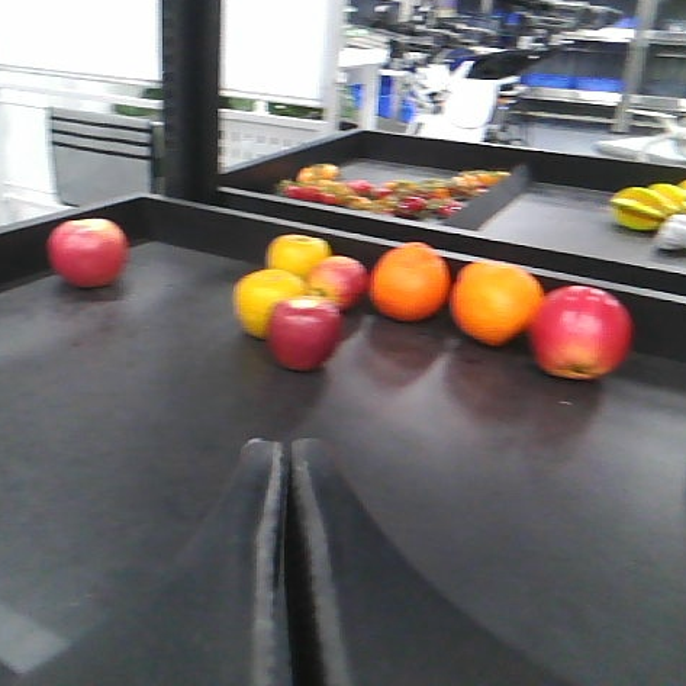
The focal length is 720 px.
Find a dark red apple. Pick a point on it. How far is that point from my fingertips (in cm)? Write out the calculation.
Where the fingertips would meet: at (286, 495), depth ~ 12.0 cm
Dark red apple: at (338, 279), depth ~ 88.0 cm
Ahead = object depth - fingertip depth = 88.0 - 12.0 = 76.0 cm
Right of the fingertips ~ 6.5 cm
Down from the fingertips ~ -7.6 cm
Total distance = sqrt(ahead**2 + right**2 + down**2) = sqrt(76.0**2 + 6.5**2 + (-7.6)**2) = 76.7 cm
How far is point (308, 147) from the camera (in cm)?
159.0
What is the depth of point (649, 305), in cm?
81.3
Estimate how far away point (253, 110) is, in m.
1.902
